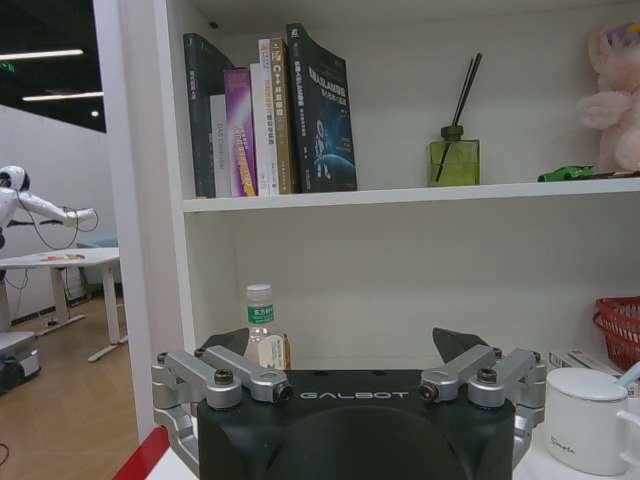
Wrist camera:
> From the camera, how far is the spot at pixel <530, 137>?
Maybe 76.2 centimetres.
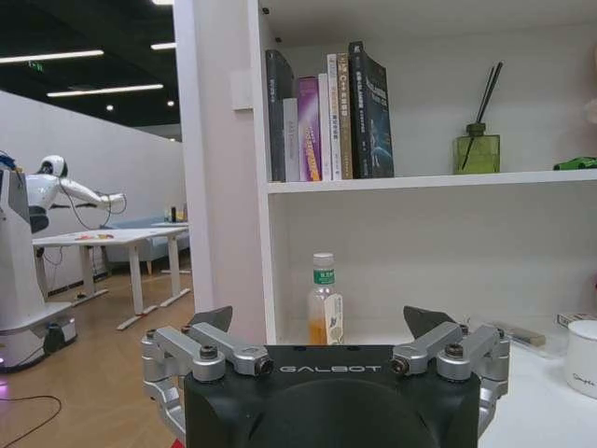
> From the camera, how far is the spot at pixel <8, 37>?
Maybe 607.6 centimetres.
